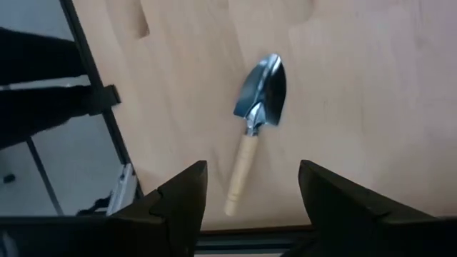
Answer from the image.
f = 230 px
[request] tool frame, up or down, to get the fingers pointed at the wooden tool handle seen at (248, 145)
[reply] down
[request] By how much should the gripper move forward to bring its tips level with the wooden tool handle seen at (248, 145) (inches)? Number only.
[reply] 5
